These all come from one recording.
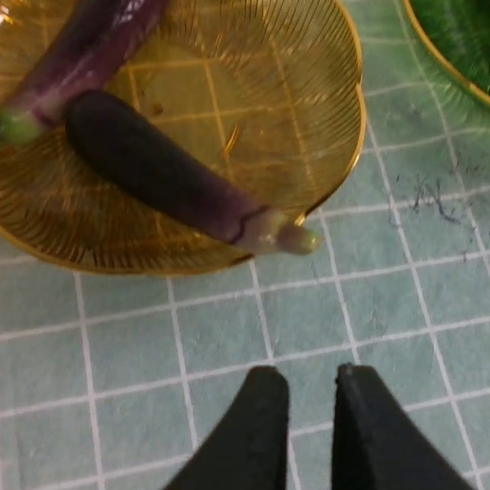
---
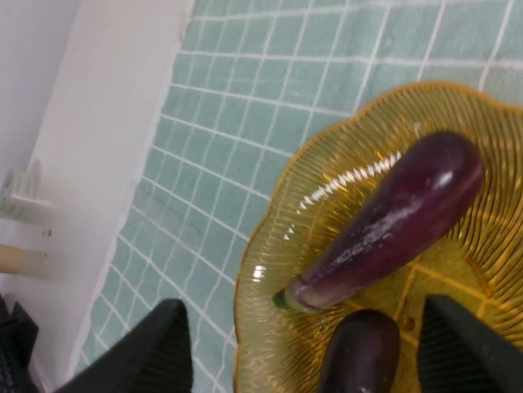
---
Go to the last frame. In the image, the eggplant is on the right.
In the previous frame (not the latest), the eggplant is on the left.
